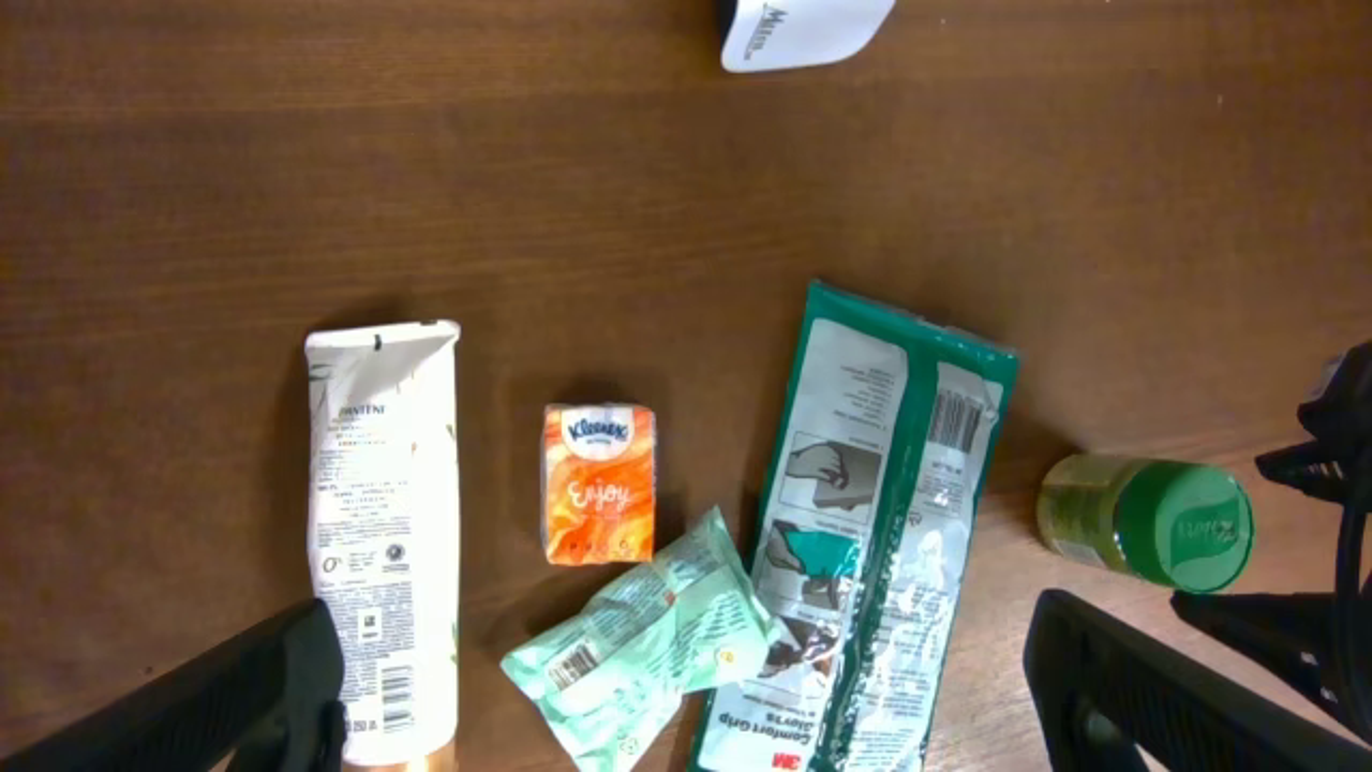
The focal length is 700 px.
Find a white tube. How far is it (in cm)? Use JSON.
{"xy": [382, 372], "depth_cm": 31.0}
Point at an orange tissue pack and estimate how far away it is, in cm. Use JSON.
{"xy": [597, 436], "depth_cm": 33.4}
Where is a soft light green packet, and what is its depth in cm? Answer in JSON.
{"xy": [669, 635], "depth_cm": 33.1}
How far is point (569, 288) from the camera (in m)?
0.36
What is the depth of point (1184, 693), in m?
0.07
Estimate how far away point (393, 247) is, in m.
0.34
